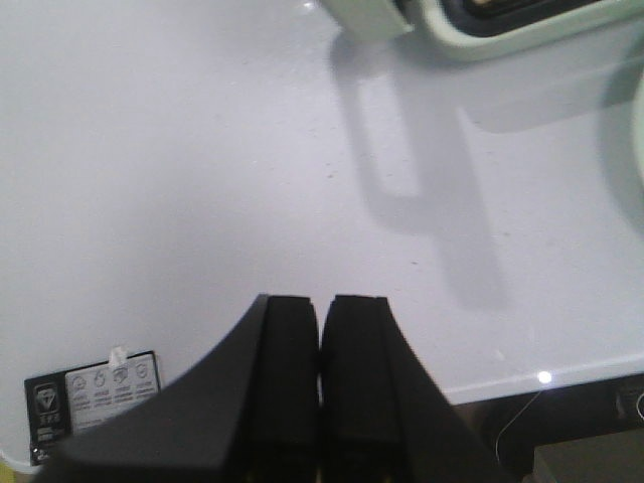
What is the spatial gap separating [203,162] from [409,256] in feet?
0.59

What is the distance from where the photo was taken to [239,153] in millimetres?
389

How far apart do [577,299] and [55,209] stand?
412 millimetres

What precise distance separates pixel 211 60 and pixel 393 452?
0.39 metres

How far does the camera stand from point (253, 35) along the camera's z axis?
1.309 feet

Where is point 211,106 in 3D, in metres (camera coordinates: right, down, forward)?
(-0.090, -0.092, 0.402)

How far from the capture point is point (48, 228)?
43.1 cm

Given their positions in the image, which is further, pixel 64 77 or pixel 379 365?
pixel 64 77

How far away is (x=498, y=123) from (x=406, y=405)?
0.29 meters

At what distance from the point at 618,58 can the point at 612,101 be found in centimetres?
2.8

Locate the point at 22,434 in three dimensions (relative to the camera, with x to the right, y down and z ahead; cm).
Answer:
(-25.2, 18.0, 41.6)

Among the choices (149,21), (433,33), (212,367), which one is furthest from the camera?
(149,21)

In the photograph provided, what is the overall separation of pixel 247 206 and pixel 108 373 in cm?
17.6

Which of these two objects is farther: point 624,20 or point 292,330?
point 624,20

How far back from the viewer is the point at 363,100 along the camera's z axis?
14.37 inches

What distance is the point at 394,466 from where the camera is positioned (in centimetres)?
7.1

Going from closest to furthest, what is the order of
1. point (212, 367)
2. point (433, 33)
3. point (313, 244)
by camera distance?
point (212, 367) < point (433, 33) < point (313, 244)

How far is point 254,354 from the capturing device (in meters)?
0.09

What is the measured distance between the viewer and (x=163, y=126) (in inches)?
16.22

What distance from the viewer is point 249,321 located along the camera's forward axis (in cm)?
10.1

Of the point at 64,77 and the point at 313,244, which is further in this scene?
the point at 64,77

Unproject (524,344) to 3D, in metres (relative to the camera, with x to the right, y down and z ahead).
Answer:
(0.128, 0.080, 0.315)

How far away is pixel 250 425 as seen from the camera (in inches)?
2.92
